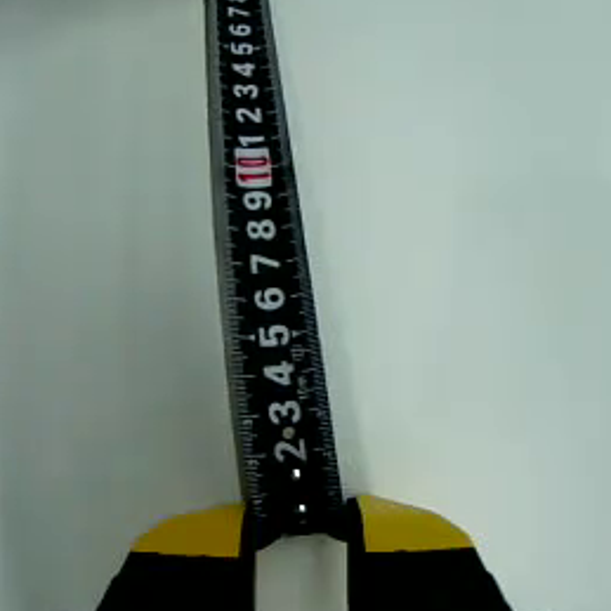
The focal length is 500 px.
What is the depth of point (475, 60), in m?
0.166
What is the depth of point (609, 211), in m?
0.147
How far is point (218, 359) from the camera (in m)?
0.135
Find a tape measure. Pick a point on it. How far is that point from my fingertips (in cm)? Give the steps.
Where the fingertips would meet: pixel (322, 494), depth ≈ 12.5 cm
Tape measure: pixel (277, 373), depth ≈ 11.7 cm
Forward = object depth − fingertip depth = 11.7 − 12.5 = -0.8 cm
Right of the fingertips ≈ -1.1 cm
Down from the fingertips ≈ -3.6 cm
Total distance = √(forward² + right² + down²) = √((-0.8)² + (-1.1)² + (-3.6)²) = 3.8 cm
